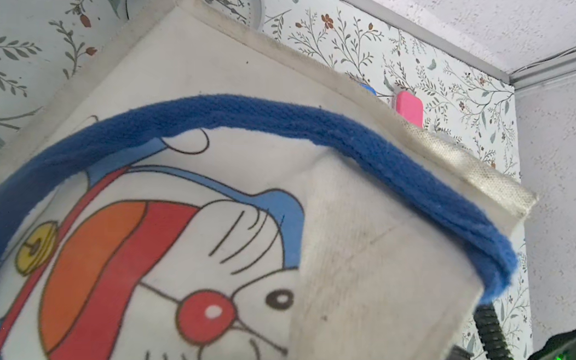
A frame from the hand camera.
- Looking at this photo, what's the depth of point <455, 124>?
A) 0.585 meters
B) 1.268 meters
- A) 0.585 meters
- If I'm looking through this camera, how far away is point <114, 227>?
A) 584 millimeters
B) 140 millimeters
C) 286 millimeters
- B) 140 millimeters
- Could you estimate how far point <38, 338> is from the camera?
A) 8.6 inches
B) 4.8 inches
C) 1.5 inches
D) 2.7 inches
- B) 4.8 inches
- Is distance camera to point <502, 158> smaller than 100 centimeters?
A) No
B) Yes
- B) Yes
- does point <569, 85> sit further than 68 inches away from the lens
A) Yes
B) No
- B) No
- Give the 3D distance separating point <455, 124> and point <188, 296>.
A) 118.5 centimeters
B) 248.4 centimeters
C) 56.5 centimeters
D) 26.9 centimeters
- C) 56.5 centimeters
